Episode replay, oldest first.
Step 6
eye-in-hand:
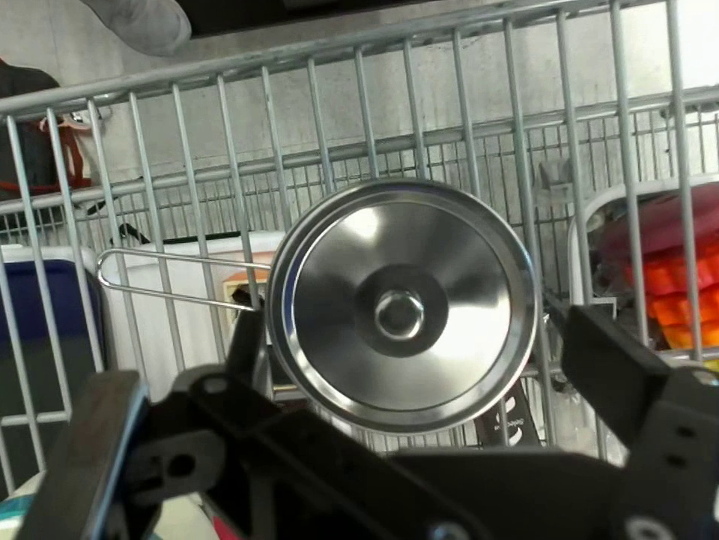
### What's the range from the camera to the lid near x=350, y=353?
In camera coordinates, the lid near x=350, y=353 has a depth of 22.9 centimetres.

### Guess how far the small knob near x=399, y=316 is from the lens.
Measured from the camera, the small knob near x=399, y=316 is 22.6 centimetres away.

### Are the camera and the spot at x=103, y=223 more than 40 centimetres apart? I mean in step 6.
yes

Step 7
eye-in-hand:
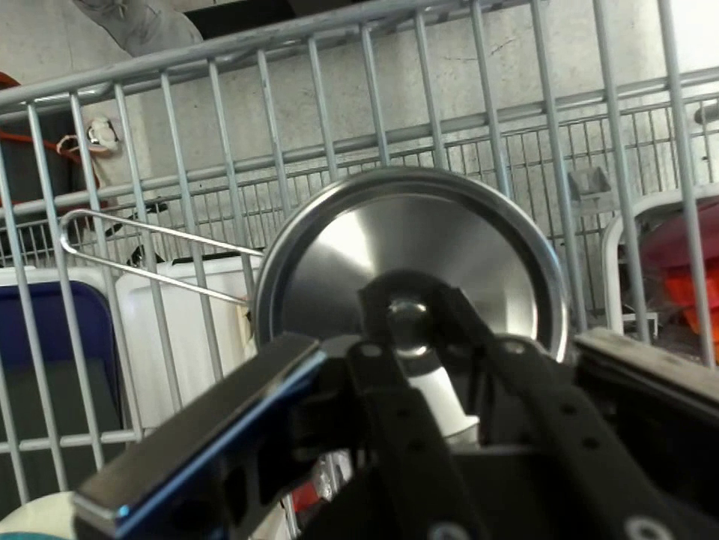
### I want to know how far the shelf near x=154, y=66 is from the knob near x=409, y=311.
The distance of the shelf near x=154, y=66 from the knob near x=409, y=311 is about 14.4 centimetres.

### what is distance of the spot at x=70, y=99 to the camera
The distance between the camera and the spot at x=70, y=99 comes out to 22.5 centimetres.

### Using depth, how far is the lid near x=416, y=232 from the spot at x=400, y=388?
A string stretched from the lid near x=416, y=232 to the spot at x=400, y=388 would measure 9.1 centimetres.

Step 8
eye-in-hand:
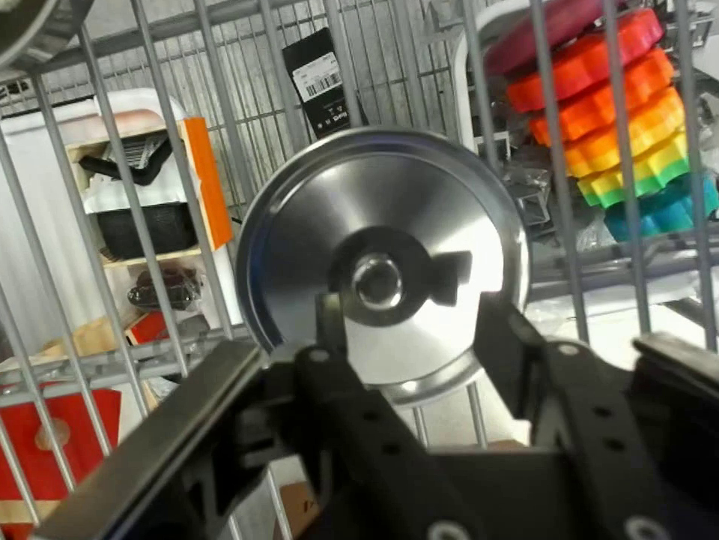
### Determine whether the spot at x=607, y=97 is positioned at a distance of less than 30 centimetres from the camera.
no

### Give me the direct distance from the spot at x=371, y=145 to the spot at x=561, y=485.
Measured in 3D, the distance from the spot at x=371, y=145 to the spot at x=561, y=485 is 13.3 centimetres.

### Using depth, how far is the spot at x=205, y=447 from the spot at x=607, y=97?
The real-world distance between the spot at x=205, y=447 and the spot at x=607, y=97 is approximately 51.9 centimetres.

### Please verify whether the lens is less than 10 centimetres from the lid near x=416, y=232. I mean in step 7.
no

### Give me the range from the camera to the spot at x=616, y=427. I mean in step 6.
The camera sees the spot at x=616, y=427 at a depth of 14.0 centimetres.

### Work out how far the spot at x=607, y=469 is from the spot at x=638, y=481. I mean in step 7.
The spot at x=607, y=469 and the spot at x=638, y=481 sit about 0.4 centimetres from each other.

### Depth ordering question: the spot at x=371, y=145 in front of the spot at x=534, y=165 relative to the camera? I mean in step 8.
yes

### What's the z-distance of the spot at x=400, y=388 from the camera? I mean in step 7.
From where the picture was taken, the spot at x=400, y=388 is about 10.9 centimetres away.

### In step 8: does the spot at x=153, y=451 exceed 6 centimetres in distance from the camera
yes

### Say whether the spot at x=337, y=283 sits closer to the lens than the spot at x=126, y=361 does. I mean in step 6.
yes

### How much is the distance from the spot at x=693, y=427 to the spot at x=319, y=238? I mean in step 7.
The actual distance between the spot at x=693, y=427 and the spot at x=319, y=238 is close to 11.9 centimetres.

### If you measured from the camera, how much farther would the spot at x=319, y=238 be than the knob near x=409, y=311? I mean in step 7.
The spot at x=319, y=238 sits deeper in the scene than the knob near x=409, y=311, by 2.8 centimetres.

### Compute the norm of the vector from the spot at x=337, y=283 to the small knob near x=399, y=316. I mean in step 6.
The direct distance between the spot at x=337, y=283 and the small knob near x=399, y=316 works out to 2.9 centimetres.

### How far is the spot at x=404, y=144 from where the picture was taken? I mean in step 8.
The camera sees the spot at x=404, y=144 at a depth of 19.6 centimetres.

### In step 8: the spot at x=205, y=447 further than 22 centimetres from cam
no

